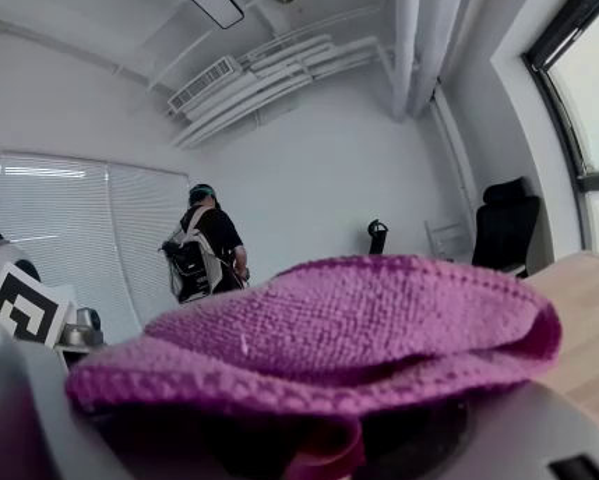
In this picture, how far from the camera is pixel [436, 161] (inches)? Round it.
73 in.
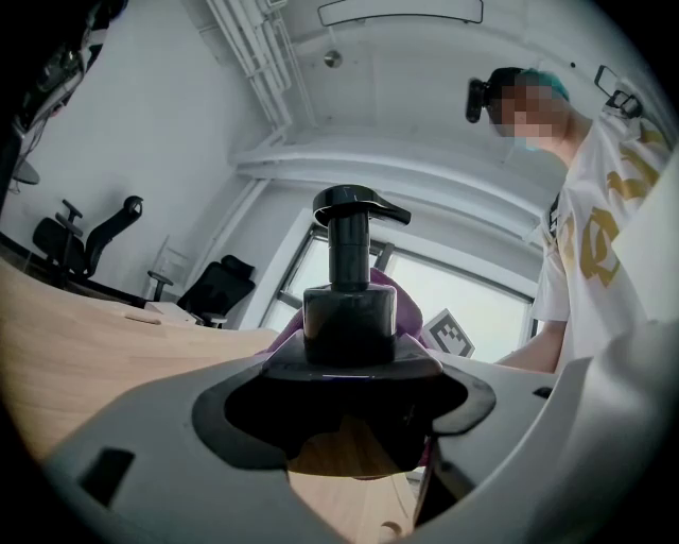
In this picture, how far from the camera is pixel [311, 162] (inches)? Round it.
54 in.
